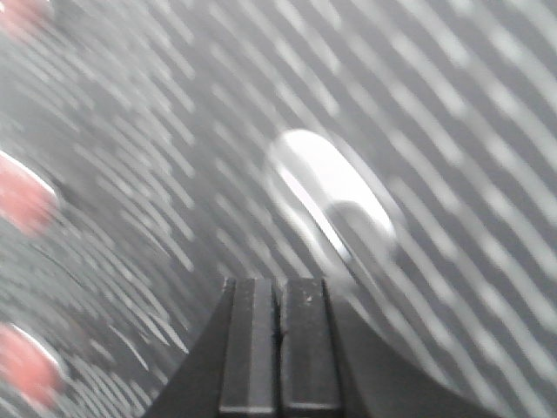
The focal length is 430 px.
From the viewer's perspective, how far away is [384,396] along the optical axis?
0.208ft

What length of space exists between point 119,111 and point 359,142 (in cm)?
13.9

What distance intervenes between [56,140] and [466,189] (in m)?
0.234

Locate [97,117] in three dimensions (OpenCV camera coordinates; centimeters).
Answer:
(-10.3, -4.5, 24.8)

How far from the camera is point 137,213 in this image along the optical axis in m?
0.245

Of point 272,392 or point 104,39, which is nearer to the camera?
point 272,392

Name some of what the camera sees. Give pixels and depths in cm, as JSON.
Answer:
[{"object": "black pegboard", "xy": [452, 104], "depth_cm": 15.7}]

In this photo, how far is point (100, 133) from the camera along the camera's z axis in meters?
0.249

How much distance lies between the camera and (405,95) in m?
0.166

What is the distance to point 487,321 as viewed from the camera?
159 millimetres

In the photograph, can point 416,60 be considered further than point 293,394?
Yes

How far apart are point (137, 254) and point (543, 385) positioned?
205 millimetres

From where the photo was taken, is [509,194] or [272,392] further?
[509,194]

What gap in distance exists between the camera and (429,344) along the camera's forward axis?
172 mm

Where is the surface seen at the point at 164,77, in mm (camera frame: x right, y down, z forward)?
(-57, -60, 220)

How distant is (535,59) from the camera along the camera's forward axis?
143 mm

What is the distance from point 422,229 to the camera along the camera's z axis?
0.167m

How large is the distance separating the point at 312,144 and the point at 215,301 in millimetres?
104
